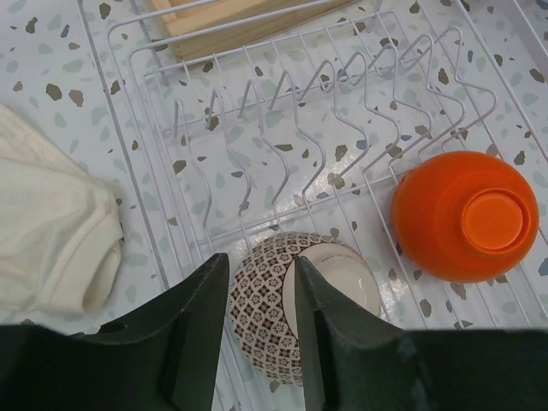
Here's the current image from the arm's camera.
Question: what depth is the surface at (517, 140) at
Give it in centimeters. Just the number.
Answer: 35.6

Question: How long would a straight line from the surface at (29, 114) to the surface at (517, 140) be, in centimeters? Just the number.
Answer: 50.1

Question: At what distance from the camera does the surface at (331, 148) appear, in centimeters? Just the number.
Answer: 33.7

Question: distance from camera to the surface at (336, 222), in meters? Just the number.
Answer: 0.320

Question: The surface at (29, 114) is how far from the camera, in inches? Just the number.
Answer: 12.6

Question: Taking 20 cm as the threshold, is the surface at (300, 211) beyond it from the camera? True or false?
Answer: true

